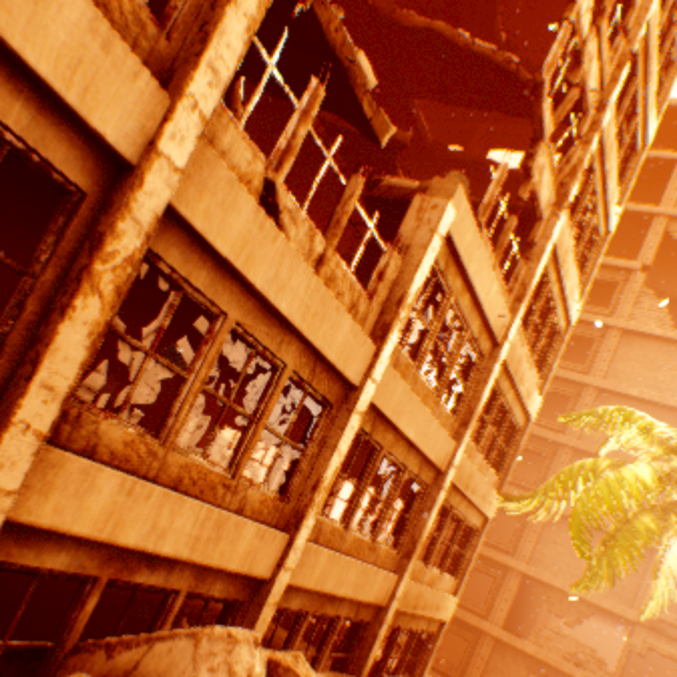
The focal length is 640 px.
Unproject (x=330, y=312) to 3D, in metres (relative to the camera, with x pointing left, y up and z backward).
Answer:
(0.14, 0.28, -8.26)

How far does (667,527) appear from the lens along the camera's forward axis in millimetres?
15318

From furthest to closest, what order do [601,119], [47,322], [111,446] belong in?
[601,119] > [111,446] > [47,322]

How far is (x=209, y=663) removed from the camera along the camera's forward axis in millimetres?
5090

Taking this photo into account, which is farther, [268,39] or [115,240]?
[268,39]

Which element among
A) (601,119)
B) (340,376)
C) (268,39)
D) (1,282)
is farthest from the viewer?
(601,119)

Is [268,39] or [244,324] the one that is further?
[268,39]

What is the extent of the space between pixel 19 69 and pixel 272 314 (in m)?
3.68

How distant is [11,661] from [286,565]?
372 centimetres

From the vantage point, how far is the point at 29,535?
206 inches

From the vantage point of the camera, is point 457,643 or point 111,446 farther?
point 457,643

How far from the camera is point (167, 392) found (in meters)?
16.9

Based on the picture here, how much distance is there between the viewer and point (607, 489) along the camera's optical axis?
14051mm

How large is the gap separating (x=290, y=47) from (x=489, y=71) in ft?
31.4

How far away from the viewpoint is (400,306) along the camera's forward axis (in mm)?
9714

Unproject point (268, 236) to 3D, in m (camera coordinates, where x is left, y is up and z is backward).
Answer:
(0.77, 1.03, -6.89)

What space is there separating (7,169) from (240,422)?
15.3 metres

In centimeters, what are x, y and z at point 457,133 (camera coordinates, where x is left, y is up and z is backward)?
(-394, 690, -2377)

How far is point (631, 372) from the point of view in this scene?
31314 mm

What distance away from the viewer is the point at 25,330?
4.84 m

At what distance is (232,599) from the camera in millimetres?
8245

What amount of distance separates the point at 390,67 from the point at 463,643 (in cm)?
3276

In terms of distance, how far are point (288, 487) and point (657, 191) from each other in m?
35.0
